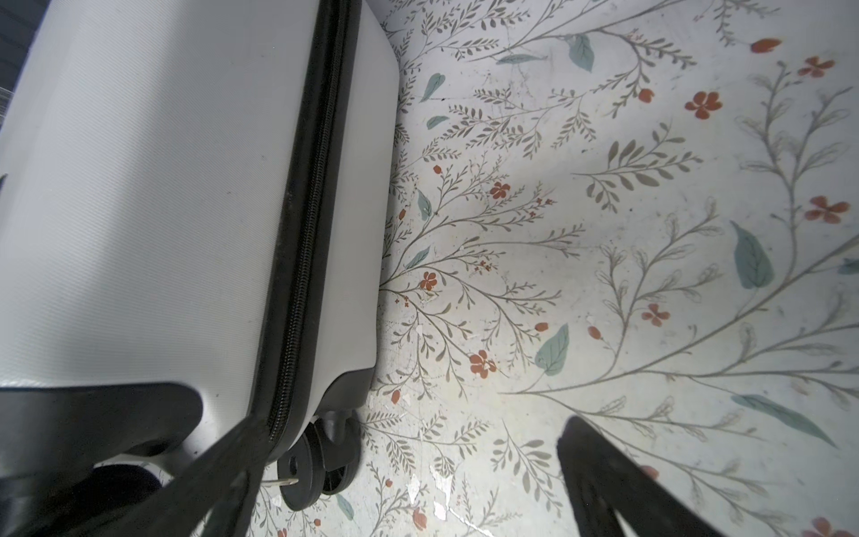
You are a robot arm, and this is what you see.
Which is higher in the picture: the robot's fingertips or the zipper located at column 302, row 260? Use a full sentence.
The zipper located at column 302, row 260 is higher in the picture.

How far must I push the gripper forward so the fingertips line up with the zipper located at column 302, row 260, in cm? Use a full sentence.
The along-axis distance from the fingertips to the zipper located at column 302, row 260 works out to 10.0 cm.

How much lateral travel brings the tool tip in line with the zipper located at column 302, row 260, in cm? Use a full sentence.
The off-center distance of the zipper located at column 302, row 260 from the gripper centerline is 6.4 cm to the left.

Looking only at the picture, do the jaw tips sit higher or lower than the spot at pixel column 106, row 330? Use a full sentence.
In the picture, the jaw tips appear lower than the spot at pixel column 106, row 330.

